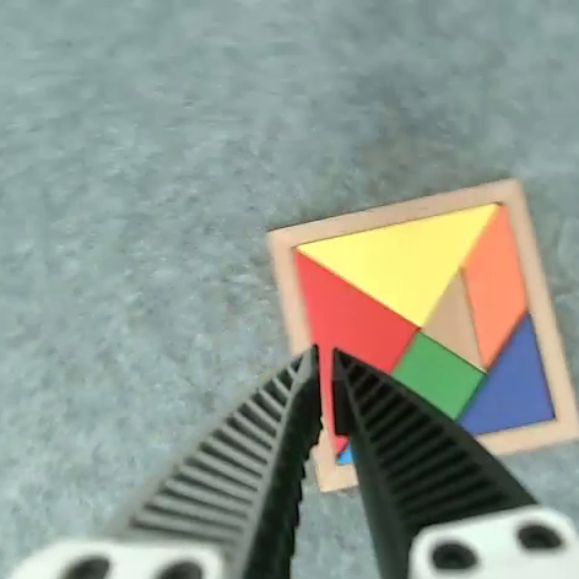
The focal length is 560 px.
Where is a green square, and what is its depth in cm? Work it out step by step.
Pixel: (437, 372)
Opposite edges: (407, 353), (470, 397)
Size in the image = √((470 − 407)² + (397 − 353)²) = 77 px
Real size ≈ 3.4 cm
Depth = focal length × real size / size in the image = 560 × 3.4 / 77 = 24.7 cm
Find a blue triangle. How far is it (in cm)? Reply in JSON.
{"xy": [514, 388], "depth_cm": 24.5}
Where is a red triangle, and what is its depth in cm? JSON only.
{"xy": [342, 326], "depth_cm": 24.0}
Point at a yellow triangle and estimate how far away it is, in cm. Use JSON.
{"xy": [396, 259], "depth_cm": 24.1}
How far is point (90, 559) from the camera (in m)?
0.070
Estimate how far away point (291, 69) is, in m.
0.252
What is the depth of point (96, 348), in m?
0.251
